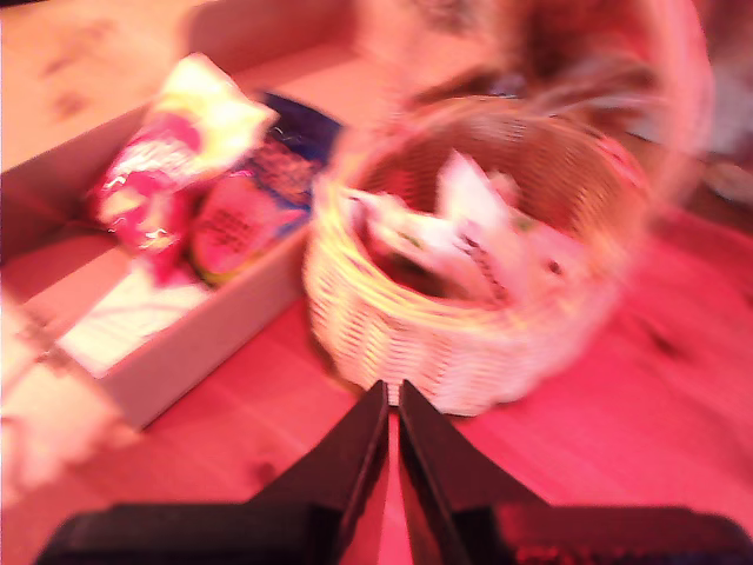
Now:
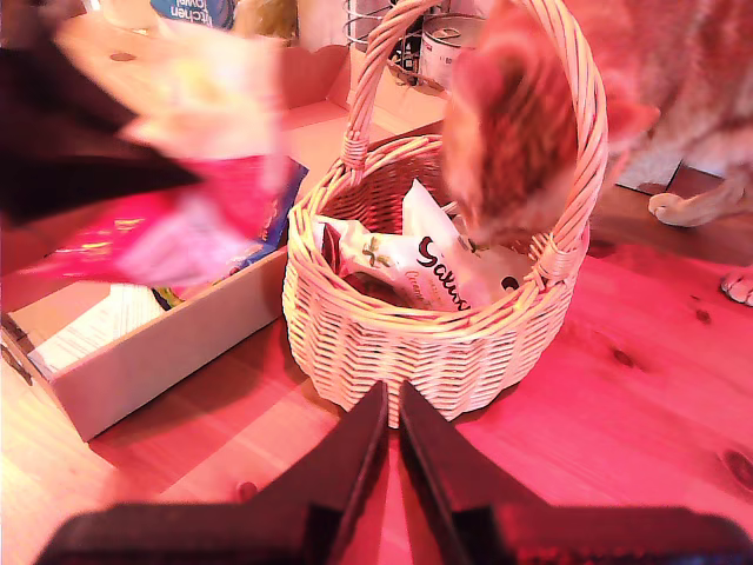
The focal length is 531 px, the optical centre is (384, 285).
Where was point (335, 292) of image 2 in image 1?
[364, 281]
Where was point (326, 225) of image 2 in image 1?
[357, 201]
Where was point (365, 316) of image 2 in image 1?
[394, 309]
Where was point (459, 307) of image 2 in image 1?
[498, 295]
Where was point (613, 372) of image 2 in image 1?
[655, 364]
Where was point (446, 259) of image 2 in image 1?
[487, 243]
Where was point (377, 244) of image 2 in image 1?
[412, 225]
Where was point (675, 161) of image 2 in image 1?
[742, 130]
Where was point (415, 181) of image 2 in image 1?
[459, 152]
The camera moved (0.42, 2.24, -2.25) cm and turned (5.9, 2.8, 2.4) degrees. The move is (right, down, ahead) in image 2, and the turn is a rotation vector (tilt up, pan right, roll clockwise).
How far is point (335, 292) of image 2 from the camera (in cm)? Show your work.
Same point in image 1: (364, 281)
Lens distortion: small
Without the rotation = (364, 281) rotated by (-5.9, -2.8, -2.4) degrees = (339, 337)
Disparity in y = 337 − 292 = 45 px
Pixels from centre = 337 − 285 = 52 px
Depth = (focal length × move down − pixels from centre × move ahead) ÷ disparity = (531 × 2.24 − 52 × (-2.25)) ÷ 45 = (1189.44 − (-117)) ÷ 45 = 1306.44 ÷ 45 = 29.0 cm
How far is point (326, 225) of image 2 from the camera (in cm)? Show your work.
Same point in image 1: (357, 201)
Lens distortion: small
Without the rotation = (357, 201) rotated by (-5.9, -2.8, -2.4) degrees = (329, 258)
Disparity in y = 258 − 225 = 33 px
Pixels from centre = 258 − 285 = -27 px
Depth = (focal length × move down − pixels from centre × move ahead) ÷ disparity = (531 × 2.24 − (-27) × (-2.25)) ÷ 33 = (1189.44 − 60.75) ÷ 33 = 1128.69 ÷ 33 = 34.2 cm
